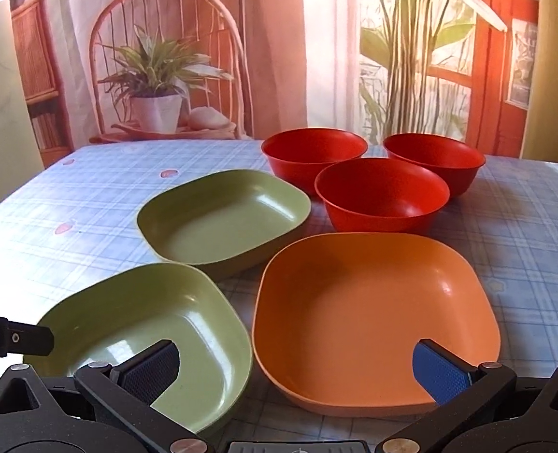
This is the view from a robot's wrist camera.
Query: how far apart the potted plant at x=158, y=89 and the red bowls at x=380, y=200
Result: 564 mm
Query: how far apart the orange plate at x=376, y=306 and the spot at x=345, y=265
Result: 42 mm
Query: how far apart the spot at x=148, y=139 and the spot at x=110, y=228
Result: 462 mm
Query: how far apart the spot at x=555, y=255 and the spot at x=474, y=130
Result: 323 mm
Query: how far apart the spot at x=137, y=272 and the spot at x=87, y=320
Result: 54 mm
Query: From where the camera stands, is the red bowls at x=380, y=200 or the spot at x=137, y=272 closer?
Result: the spot at x=137, y=272
